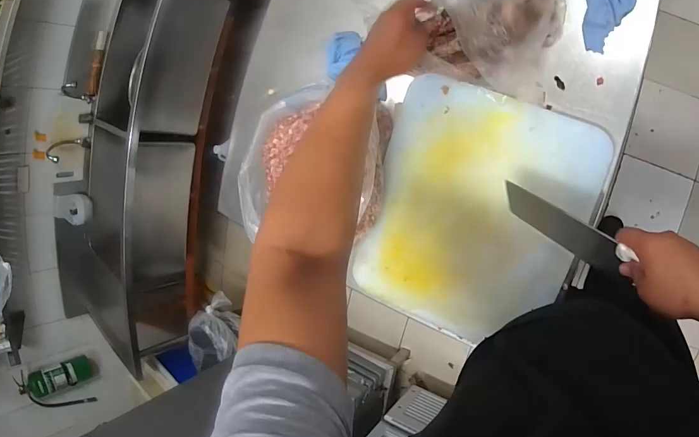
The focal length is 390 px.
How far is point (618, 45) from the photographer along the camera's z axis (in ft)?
1.455

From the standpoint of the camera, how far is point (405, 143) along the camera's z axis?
620 mm

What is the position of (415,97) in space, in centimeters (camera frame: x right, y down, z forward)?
(10.2, -19.7, 60.3)

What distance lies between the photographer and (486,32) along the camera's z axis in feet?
1.335

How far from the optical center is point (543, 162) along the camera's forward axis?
0.508 m

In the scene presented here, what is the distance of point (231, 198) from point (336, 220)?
0.584m

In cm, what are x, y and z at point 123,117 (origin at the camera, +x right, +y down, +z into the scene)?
(-107.5, -43.6, 154.0)

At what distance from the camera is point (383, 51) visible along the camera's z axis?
44.0 cm

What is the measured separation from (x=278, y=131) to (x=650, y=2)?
68.4 centimetres

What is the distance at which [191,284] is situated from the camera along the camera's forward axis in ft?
7.234

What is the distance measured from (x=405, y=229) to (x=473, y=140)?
181 mm

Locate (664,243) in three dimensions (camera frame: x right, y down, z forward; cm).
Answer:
(30.5, 2.8, 29.0)

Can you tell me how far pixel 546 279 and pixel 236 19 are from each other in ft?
5.731

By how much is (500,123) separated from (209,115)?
1.688 m

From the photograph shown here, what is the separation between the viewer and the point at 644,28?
415 mm

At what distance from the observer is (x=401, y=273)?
2.119ft

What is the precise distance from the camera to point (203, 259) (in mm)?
2274
